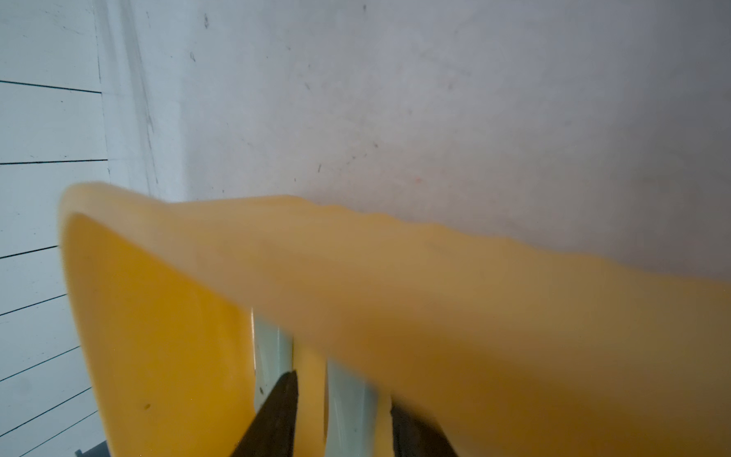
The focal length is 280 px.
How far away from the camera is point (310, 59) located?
91 millimetres

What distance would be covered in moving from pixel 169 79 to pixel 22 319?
29.2 cm

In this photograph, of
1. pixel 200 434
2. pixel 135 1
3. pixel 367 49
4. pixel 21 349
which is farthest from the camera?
pixel 21 349

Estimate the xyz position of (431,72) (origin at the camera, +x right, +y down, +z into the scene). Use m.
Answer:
(0.017, -0.037, 0.072)

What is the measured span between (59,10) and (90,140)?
89 mm

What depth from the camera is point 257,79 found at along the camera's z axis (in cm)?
10.5

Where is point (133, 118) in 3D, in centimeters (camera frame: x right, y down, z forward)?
(-15.3, -6.8, 17.0)

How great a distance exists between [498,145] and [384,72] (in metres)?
0.04

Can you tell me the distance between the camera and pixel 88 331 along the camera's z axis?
3.23 inches

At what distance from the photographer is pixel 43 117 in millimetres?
195

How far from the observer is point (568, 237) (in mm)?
64

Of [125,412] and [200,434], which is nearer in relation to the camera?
[125,412]

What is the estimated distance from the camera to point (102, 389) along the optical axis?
88 mm

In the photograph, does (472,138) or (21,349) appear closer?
(472,138)

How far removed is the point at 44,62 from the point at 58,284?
192 millimetres

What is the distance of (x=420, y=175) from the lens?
0.08m

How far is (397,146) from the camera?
8.1 centimetres

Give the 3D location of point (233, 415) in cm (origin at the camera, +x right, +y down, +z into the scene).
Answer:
(-6.3, 8.3, 12.6)

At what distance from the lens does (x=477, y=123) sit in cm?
6.9

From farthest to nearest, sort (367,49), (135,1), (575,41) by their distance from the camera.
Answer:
(135,1)
(367,49)
(575,41)

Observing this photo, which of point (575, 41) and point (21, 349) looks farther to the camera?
point (21, 349)

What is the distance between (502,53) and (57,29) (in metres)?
0.30

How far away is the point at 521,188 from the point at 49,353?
0.45m
